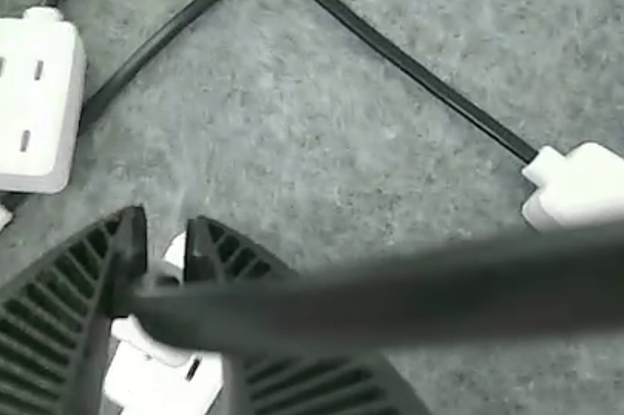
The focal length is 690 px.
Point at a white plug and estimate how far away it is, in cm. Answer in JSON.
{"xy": [25, 82], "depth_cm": 20.3}
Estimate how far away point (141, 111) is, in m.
0.224
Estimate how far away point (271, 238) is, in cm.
21.5
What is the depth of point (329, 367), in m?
0.091
